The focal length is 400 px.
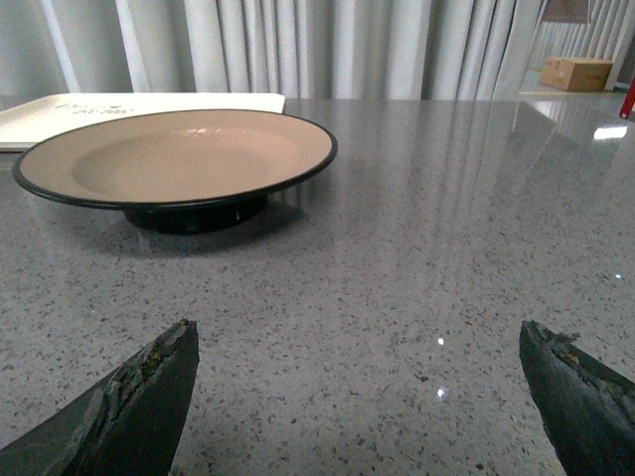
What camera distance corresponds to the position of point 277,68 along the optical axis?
2.244 ft

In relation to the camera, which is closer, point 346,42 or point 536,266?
point 536,266

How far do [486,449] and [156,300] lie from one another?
0.561 ft

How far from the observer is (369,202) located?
1.075ft

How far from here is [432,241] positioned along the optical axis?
0.271 metres

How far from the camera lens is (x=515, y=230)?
28.6 centimetres

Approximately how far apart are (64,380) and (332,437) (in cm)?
11.7

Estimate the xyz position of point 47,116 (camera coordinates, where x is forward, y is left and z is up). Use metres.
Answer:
(0.562, 0.385, 0.173)

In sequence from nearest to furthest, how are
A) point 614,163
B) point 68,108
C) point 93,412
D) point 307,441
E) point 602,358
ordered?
point 93,412 < point 307,441 < point 602,358 < point 614,163 < point 68,108

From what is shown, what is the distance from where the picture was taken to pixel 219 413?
0.506ft

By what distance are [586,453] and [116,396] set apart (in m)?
0.091

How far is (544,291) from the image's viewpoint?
22.2 centimetres

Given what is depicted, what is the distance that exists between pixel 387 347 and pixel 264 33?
625 mm

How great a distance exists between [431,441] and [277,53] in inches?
26.15

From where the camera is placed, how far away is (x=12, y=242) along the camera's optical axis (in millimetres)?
267

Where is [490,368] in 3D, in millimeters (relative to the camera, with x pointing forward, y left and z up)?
(174, -77, -58)

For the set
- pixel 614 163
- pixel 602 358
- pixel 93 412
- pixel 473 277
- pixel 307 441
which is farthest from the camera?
pixel 614 163

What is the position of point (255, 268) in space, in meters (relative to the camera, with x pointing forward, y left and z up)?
(0.241, 0.037, -0.019)

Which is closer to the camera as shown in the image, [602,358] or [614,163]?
[602,358]

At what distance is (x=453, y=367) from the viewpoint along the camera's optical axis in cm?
17.5

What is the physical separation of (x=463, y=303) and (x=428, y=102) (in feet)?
1.792

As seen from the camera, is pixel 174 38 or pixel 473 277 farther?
pixel 174 38

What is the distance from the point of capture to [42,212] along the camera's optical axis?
0.307m
